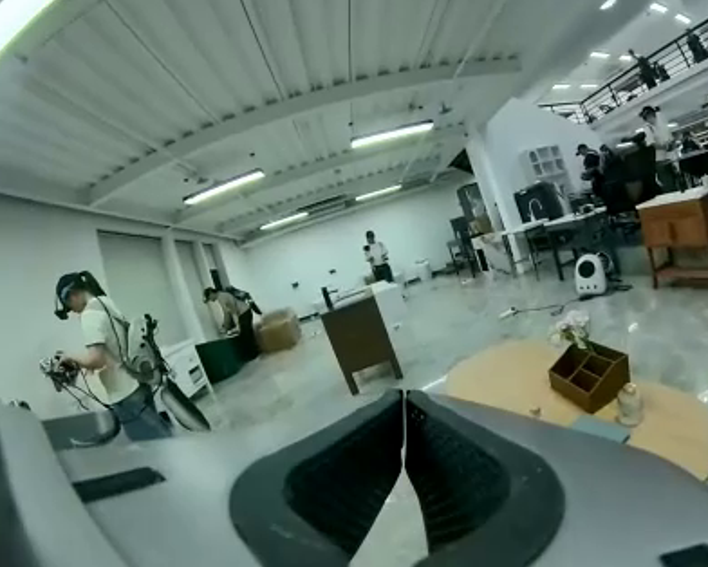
Operator: I'd like to know the distance between point (289, 430) and the small container seen at (627, 405).
Robot: Roughly 2.21 meters
Operator: Is it point (289, 430) or the small container seen at (627, 405) that's closer to the camera?
Robot: The small container seen at (627, 405)
Operator: quick q: point (549, 280) under 4 meters from the cam? Reply YES or NO.
Robot: YES
Operator: is point (250, 345) more distant from the lens than point (167, 354)
Reply YES or NO.
Robot: YES
Operator: Please estimate how far point (167, 354) lies from point (508, 336).
Robot: Roughly 3.87 meters
Operator: Who's farther from the camera here, point (461, 138) or point (508, 336)?
Robot: Point (461, 138)
Operator: I'm wondering how far point (250, 345) is from point (549, 280).
Robot: Roughly 5.03 meters
Operator: I'm checking: point (549, 154) further than 1.7 meters from the camera? Reply YES or NO.
Robot: YES
